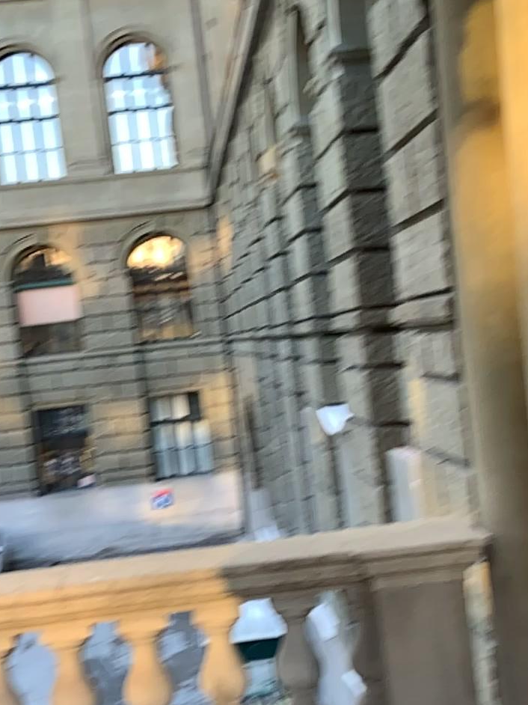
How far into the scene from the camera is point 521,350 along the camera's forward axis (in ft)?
10.2

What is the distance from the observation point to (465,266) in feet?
11.6

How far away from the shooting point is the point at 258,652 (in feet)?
11.6

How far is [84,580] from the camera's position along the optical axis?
346cm

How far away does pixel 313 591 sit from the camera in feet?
11.4

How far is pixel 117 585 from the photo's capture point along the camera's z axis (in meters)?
3.43
